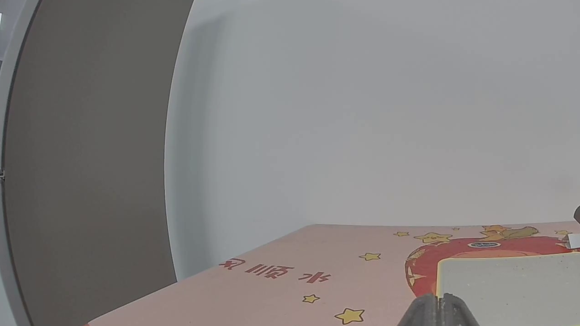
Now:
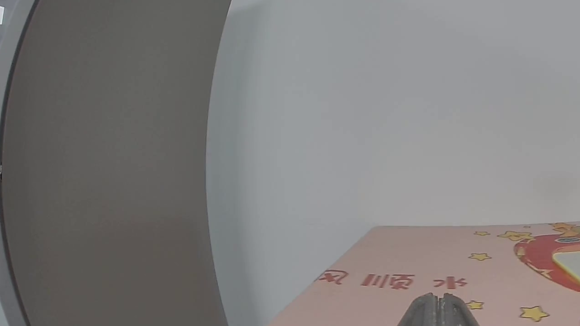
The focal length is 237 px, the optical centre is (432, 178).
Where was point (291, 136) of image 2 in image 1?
[242, 140]
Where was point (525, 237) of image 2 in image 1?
[440, 240]
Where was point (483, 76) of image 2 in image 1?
[414, 75]
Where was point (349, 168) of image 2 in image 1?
[288, 169]
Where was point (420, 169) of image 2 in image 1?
[350, 169]
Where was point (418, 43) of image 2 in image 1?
[353, 47]
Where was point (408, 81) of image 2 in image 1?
[341, 84]
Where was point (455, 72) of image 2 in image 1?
[386, 73]
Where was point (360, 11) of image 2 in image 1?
[304, 19]
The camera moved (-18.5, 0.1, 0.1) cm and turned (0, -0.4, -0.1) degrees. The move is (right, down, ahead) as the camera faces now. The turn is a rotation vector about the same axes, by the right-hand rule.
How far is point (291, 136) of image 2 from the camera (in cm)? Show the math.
In image 1: (242, 140)
Lens distortion: too large to triangulate
Depth by eye ≈ 62.6 cm
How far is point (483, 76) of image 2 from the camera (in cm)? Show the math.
In image 1: (414, 75)
Lens distortion: too large to triangulate
Depth by eye ≈ 62.0 cm
